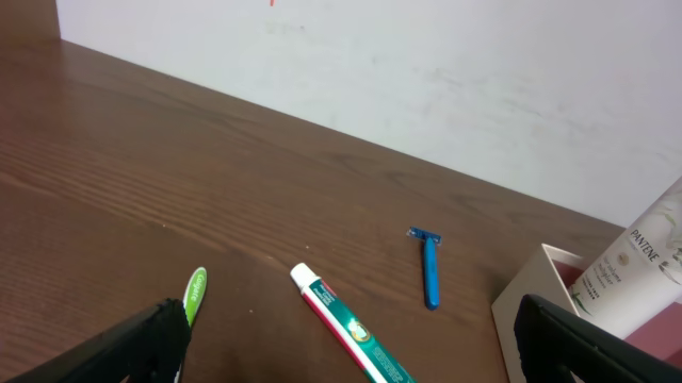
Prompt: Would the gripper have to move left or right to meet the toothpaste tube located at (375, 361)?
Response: right

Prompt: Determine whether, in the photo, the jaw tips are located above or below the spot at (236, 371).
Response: Above

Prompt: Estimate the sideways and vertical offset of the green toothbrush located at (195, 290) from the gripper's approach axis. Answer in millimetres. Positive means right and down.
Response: [-112, 110]

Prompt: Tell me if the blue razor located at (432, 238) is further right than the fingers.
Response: Yes

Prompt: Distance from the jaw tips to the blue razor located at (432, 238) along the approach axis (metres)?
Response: 0.268

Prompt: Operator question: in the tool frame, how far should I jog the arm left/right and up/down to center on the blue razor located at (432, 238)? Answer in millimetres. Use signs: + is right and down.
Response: [102, 153]

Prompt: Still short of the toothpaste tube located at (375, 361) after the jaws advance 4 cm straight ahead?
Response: Yes

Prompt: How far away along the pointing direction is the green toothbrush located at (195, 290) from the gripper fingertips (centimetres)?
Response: 13.0

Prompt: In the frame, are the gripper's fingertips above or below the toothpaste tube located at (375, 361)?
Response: Above

